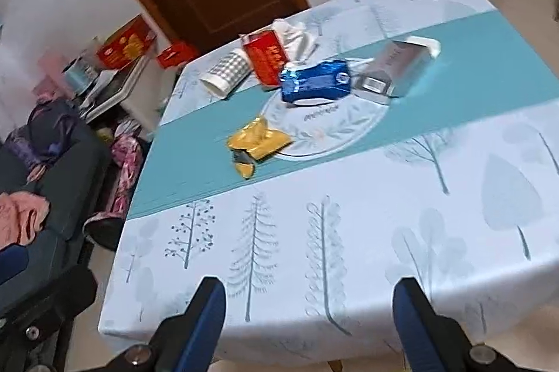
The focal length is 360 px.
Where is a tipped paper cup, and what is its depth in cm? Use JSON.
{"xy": [223, 73], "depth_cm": 58.9}
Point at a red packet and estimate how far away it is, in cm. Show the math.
Position in the image: (265, 58)
Edge pixels: (252, 66), (285, 50)
Size in pixels = √((285 − 252)² + (66 − 50)²) = 37 px
Physical size ≈ 5.7 cm
Depth = focal length × physical size / size in pixels = 360 × 5.7 / 37 = 55.5 cm
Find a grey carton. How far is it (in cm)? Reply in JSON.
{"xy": [390, 69], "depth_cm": 43.7}
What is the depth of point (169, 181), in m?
0.544
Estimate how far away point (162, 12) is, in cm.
195.8
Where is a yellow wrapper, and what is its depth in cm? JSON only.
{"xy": [256, 142], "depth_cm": 46.5}
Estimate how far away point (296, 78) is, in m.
0.480
